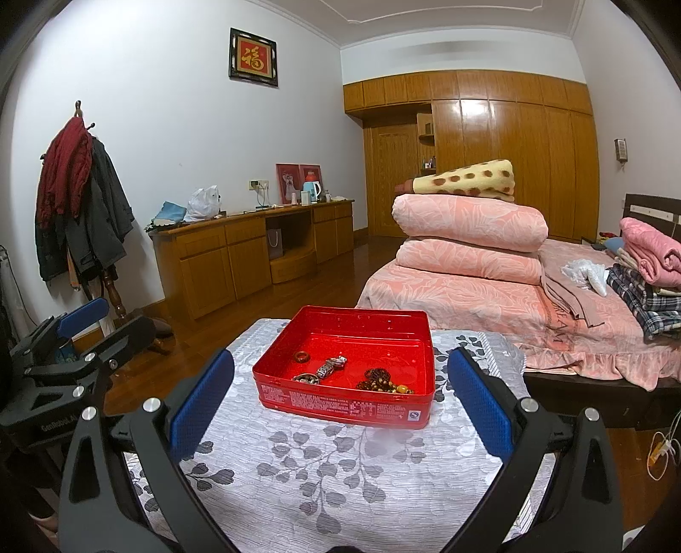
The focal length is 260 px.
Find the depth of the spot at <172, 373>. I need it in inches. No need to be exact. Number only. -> 44
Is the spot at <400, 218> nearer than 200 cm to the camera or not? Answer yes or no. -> yes
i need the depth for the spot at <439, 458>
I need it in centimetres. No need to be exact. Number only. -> 25
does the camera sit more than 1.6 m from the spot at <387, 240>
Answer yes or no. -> yes
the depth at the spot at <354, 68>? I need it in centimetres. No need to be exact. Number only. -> 303
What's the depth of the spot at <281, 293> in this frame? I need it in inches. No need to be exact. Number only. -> 81
